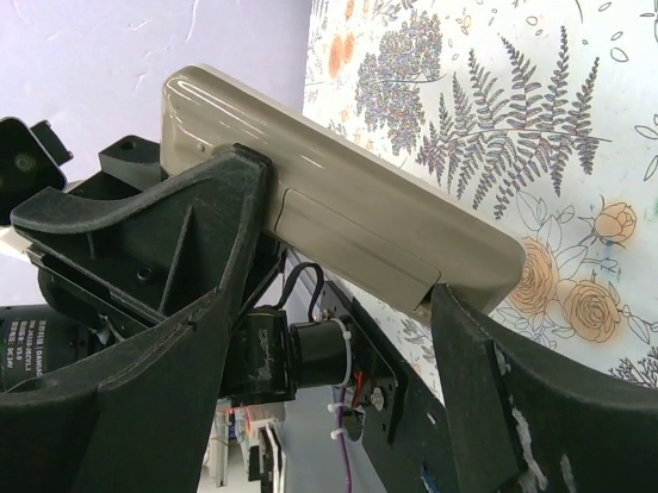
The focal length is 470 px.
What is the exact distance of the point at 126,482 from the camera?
7.7 cm

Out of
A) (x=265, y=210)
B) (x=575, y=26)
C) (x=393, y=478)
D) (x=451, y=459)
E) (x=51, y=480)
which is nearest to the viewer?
(x=51, y=480)

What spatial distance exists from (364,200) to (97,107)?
56.5 cm

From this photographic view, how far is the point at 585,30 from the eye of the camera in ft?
0.656

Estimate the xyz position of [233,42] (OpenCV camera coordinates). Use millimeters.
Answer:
(-126, -268, 610)

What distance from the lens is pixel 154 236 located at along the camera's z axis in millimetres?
180

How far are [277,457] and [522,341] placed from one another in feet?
2.495

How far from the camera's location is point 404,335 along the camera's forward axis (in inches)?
14.32

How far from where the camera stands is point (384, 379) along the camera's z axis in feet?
1.284

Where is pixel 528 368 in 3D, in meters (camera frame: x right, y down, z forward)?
(0.036, 0.022, 0.084)

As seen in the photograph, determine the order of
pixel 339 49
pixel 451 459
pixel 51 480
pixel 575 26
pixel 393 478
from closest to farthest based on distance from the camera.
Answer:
1. pixel 51 480
2. pixel 575 26
3. pixel 451 459
4. pixel 393 478
5. pixel 339 49

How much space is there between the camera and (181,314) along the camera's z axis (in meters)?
0.120

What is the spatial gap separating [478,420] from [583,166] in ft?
0.485

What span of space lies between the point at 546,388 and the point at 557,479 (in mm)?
13

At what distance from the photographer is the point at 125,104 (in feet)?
1.964

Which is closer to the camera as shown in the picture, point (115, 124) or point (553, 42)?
point (553, 42)

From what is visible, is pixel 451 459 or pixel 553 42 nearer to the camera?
pixel 553 42

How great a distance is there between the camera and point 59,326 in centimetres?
24.9

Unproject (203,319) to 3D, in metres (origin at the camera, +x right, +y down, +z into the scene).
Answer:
(-0.032, 0.019, 0.120)

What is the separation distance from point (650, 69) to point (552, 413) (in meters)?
0.165

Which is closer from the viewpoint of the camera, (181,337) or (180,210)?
(181,337)

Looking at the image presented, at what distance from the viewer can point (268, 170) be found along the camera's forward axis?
0.475 feet

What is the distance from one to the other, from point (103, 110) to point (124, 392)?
24.04 inches
